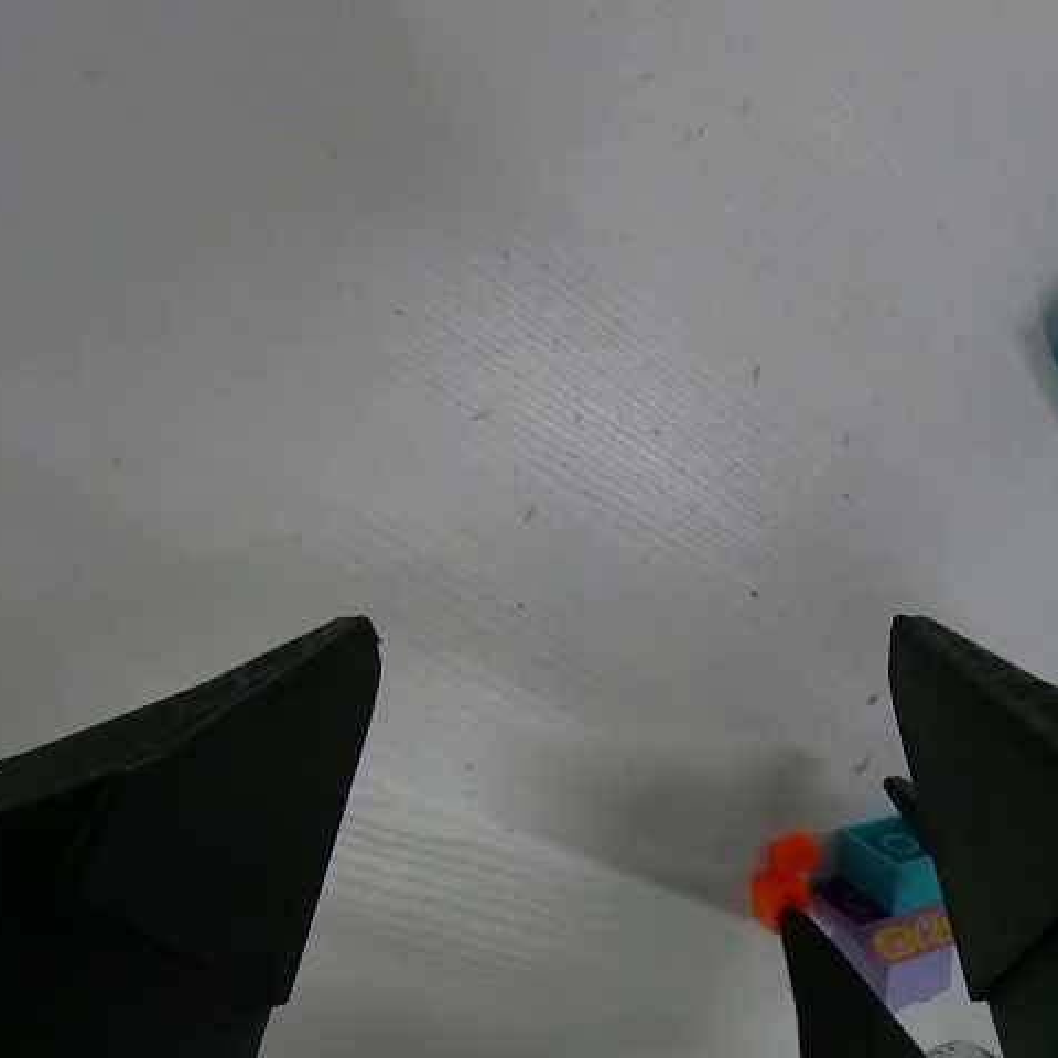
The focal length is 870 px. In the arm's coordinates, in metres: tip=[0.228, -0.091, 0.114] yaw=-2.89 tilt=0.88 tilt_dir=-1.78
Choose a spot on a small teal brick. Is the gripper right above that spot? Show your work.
Small teal brick: pixel (882, 858)
Where the gripper would land: (462, 560)
Offset right in the picture ≈ 0.141 m
Offset up in the picture ≈ -0.116 m
Picture right, in the arm's axes = (cos(yaw), sin(yaw)) = (cos(-2.89), sin(-2.89)) = (-0.969, -0.249)
Picture up, in the arm's axes = (-sin(yaw), cos(yaw)) = (0.249, -0.969)
Move = offset right × picture right + offset up × picture up = 0.141 × (-0.969, -0.249) + (-0.116) × (0.249, -0.969) = (-0.166, 0.077) m
Target = tip + move = (0.228, -0.091) + (-0.166, 0.077) = (0.062, -0.014) m
Distance to move = √((-0.166)² + 0.077²) = 0.183 m
Lined up (within 0.02 m)? 0.183 ≥ 0.02, so no
